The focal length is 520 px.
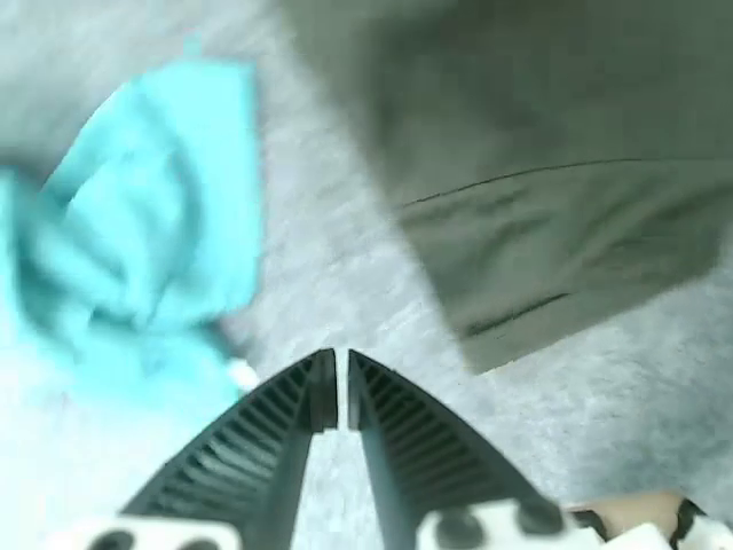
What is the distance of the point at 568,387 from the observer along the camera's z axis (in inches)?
9.36

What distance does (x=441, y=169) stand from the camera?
0.220 m

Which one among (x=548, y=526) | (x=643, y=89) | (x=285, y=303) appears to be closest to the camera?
(x=548, y=526)

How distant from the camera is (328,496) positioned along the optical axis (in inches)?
10.62

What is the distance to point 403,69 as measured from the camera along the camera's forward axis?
0.211m

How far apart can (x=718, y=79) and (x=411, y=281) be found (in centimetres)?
14.3

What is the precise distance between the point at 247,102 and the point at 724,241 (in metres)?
0.206

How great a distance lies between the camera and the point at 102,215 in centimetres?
20.7

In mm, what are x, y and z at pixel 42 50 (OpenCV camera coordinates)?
(-141, -99, 227)

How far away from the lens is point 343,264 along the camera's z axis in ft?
0.777

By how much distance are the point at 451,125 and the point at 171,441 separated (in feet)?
0.692

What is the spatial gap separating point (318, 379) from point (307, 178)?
0.419ft

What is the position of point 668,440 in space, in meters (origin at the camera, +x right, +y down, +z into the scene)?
(0.139, 0.075, 0.238)

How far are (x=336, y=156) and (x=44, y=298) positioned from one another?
13.0cm

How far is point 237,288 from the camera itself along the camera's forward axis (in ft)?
0.776

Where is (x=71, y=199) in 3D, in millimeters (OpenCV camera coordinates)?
(-120, -31, 212)

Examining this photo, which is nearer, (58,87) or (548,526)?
(548,526)

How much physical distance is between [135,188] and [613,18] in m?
0.197

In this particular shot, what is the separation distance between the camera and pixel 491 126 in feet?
0.699

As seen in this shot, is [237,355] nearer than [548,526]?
No

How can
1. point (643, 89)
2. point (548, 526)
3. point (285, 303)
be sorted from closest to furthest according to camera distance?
1. point (548, 526)
2. point (643, 89)
3. point (285, 303)

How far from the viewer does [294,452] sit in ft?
0.336
